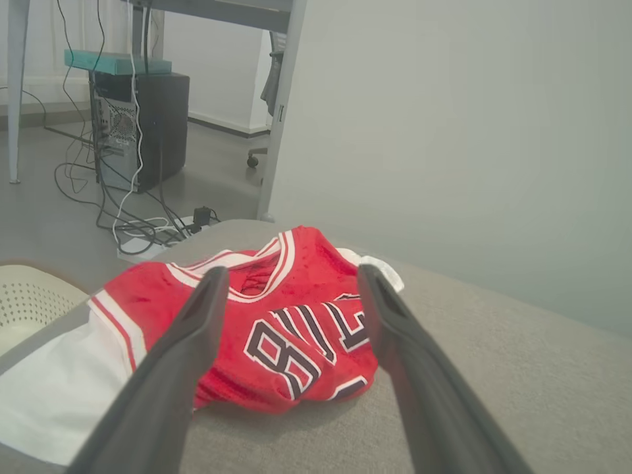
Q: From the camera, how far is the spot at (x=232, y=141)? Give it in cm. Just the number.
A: 257.4
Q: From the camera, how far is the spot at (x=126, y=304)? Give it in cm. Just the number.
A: 23.6
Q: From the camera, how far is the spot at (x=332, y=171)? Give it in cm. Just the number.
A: 73.4
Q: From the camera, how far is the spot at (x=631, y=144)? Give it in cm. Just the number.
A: 56.8
